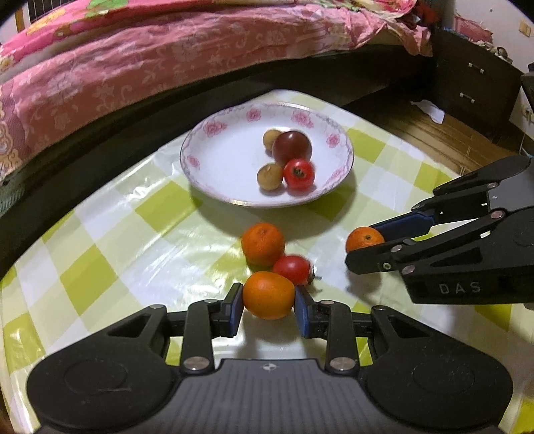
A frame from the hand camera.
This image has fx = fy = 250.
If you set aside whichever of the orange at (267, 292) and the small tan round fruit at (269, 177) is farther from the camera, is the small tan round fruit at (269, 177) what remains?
no
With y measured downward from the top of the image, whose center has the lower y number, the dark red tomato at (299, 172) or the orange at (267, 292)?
the dark red tomato
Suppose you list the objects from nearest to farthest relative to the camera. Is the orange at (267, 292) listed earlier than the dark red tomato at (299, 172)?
yes
